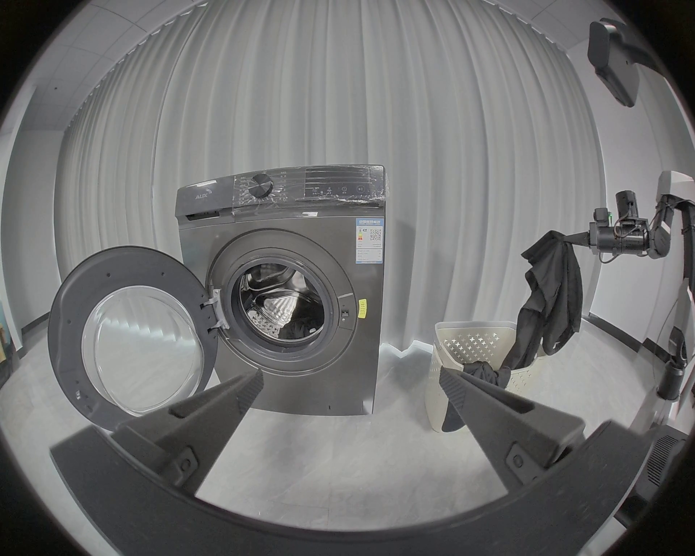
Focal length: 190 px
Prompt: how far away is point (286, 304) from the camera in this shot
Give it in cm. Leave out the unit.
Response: 80.2

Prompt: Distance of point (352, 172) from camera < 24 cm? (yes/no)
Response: no

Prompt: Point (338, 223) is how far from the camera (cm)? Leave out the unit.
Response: 42.9

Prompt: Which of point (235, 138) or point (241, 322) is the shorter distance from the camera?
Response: point (241, 322)

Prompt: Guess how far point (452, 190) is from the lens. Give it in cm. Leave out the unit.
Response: 77.6

